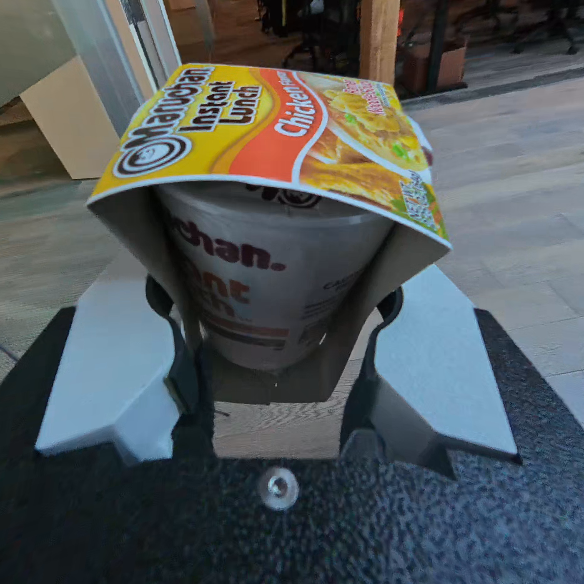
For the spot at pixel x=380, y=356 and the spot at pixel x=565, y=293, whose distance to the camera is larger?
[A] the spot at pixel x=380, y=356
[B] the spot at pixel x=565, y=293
[B] the spot at pixel x=565, y=293
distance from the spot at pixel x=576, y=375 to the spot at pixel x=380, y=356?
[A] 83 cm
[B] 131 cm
[B] 131 cm
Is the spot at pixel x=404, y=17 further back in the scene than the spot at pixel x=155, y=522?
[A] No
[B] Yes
[B] Yes
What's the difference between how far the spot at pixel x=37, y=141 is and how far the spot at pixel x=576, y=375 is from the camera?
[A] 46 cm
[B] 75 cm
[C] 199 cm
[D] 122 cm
[C] 199 cm
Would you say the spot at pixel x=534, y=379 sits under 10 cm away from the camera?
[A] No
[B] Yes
[B] Yes
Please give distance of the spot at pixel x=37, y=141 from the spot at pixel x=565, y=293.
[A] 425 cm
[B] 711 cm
[A] 425 cm
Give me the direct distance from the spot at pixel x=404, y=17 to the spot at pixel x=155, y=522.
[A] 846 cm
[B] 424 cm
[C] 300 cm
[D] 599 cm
[D] 599 cm
